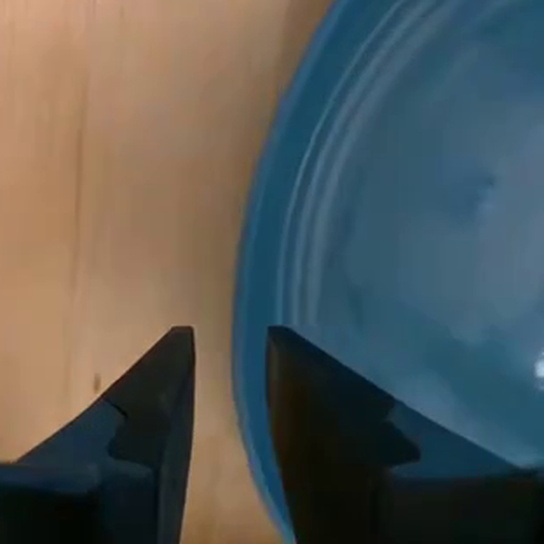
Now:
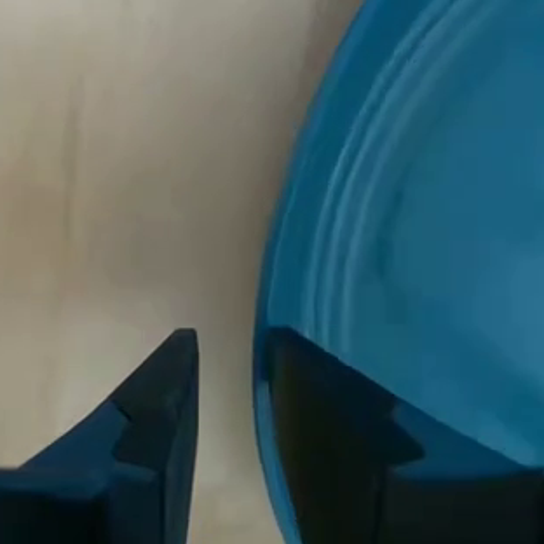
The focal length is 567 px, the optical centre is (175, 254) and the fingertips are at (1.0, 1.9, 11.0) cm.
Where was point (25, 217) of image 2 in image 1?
[41, 210]
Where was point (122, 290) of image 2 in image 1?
[124, 276]
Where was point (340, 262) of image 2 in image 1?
[305, 263]
